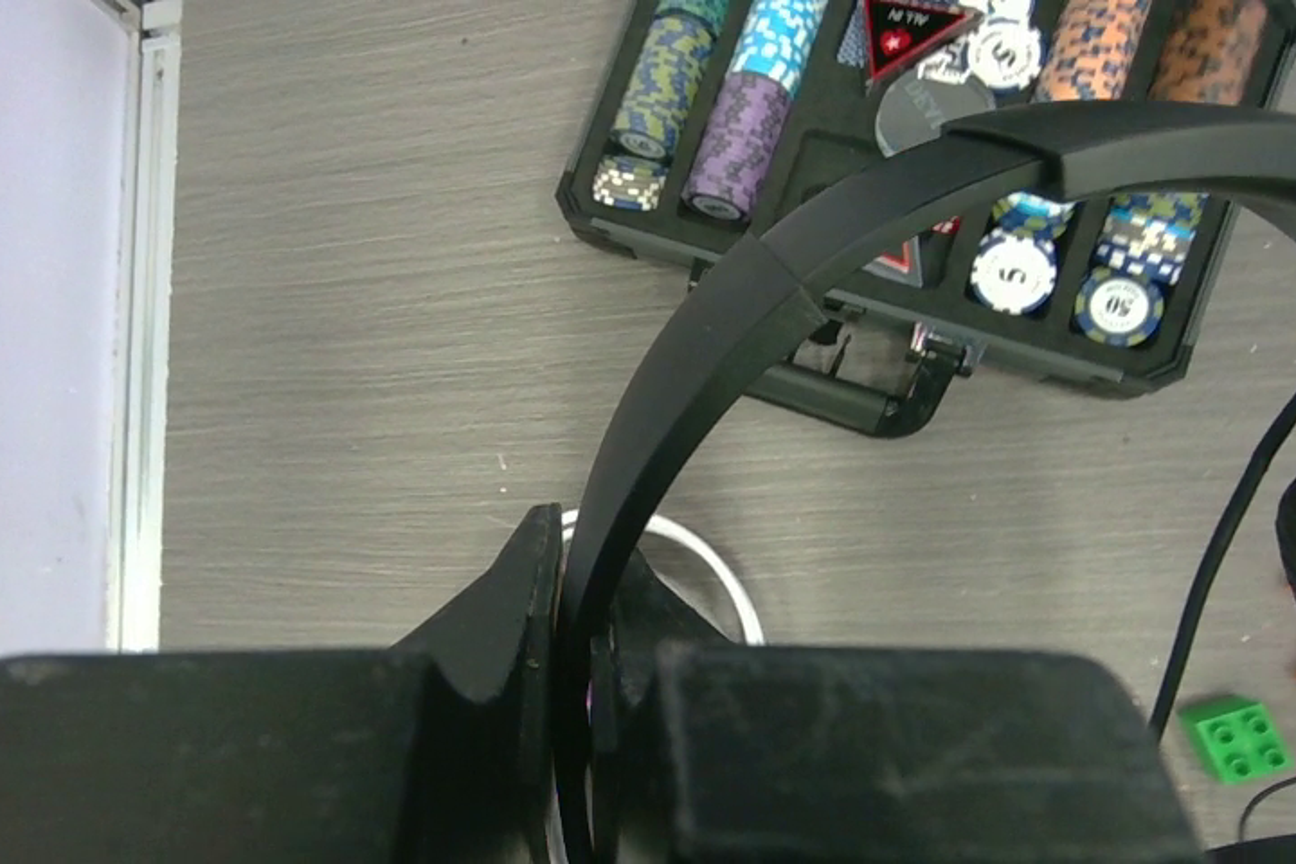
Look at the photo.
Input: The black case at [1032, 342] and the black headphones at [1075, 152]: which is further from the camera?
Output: The black case
